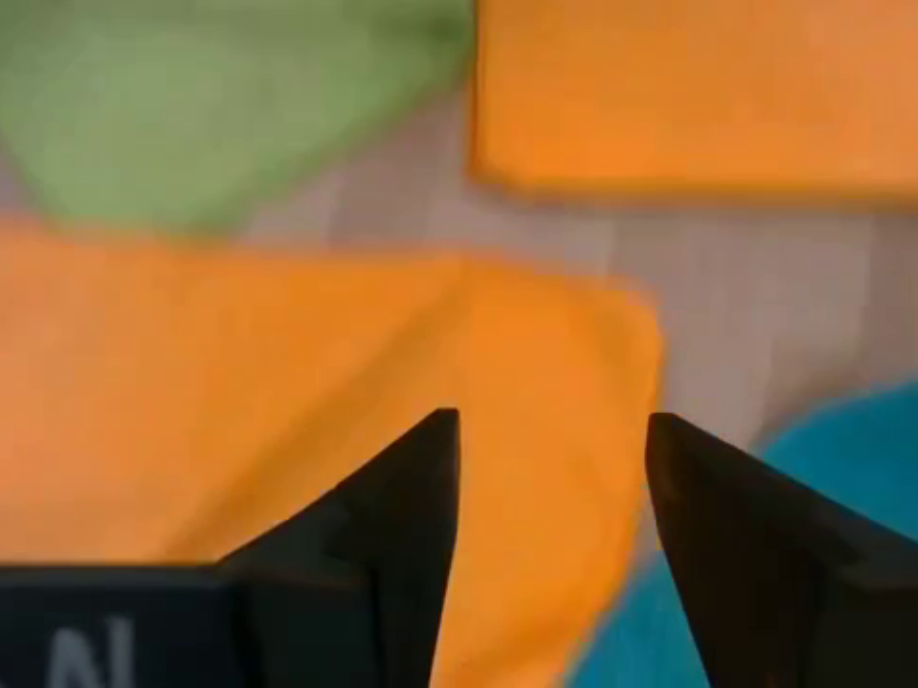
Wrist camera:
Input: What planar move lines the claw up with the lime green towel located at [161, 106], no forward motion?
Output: left 18 cm and up 6 cm
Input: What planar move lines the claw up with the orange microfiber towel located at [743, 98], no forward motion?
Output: right 12 cm and up 6 cm
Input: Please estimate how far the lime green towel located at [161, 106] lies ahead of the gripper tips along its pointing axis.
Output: 23 cm
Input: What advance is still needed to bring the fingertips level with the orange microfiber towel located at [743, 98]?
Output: 27 cm
